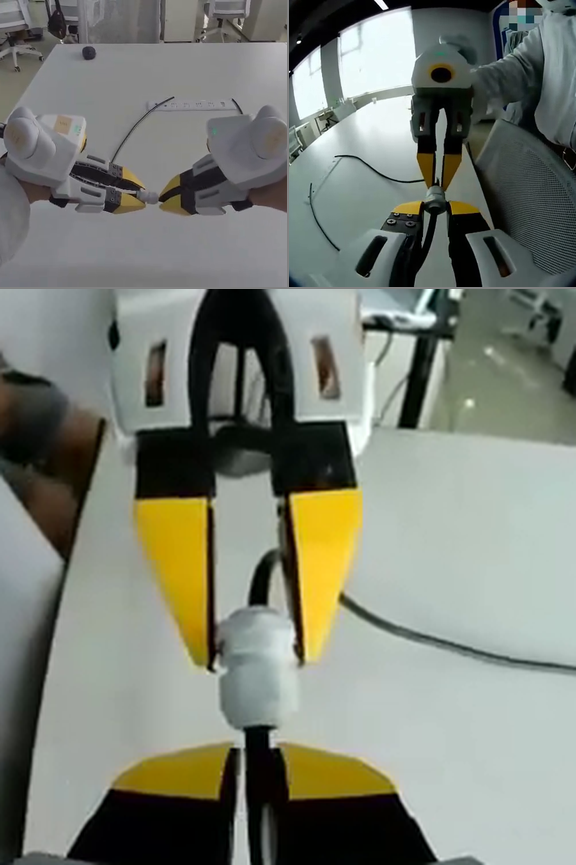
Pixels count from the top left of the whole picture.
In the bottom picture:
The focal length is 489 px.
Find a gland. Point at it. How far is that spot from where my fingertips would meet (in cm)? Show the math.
Where the fingertips would meet: pixel (248, 734), depth ≈ 12.5 cm
Gland: pixel (256, 654), depth ≈ 12.4 cm
Forward = object depth - fingertip depth = 12.4 - 12.5 = -0.1 cm
Right of the fingertips ≈ 0.2 cm
Down from the fingertips ≈ -2.4 cm
Total distance = sqrt(forward^2 + right^2 + down^2) = sqrt((-0.1)^2 + 0.2^2 + (-2.4)^2) = 2.4 cm
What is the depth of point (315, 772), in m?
0.090
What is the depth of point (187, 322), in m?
0.143
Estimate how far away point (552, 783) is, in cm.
23.3
